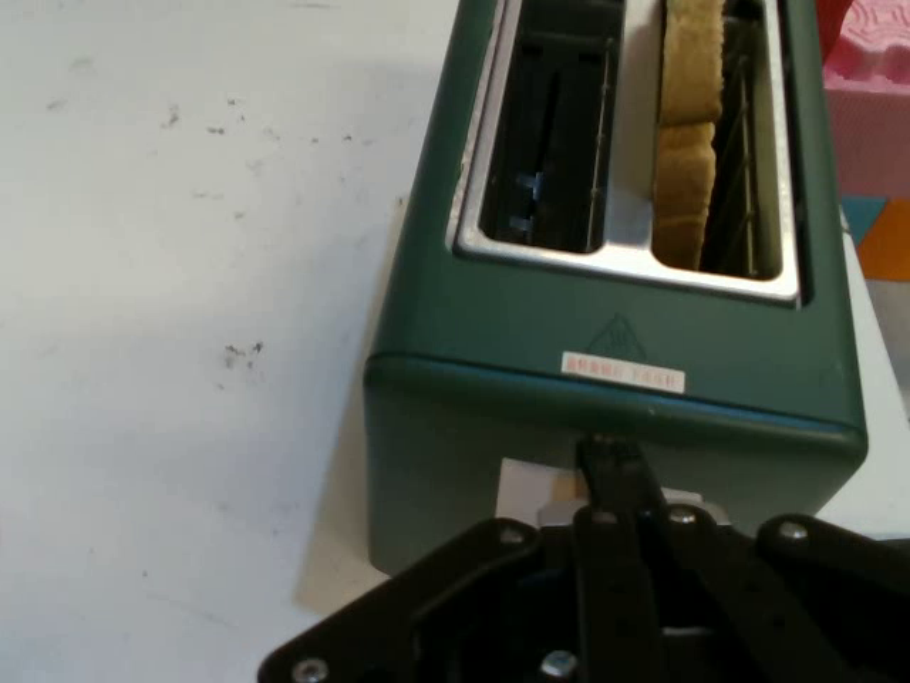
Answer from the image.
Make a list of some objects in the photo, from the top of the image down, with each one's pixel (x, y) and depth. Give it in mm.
- pink foam block: [868, 67], 916 mm
- bread slice: [691, 83], 213 mm
- bread slice: [686, 155], 227 mm
- green toaster: [529, 312], 223 mm

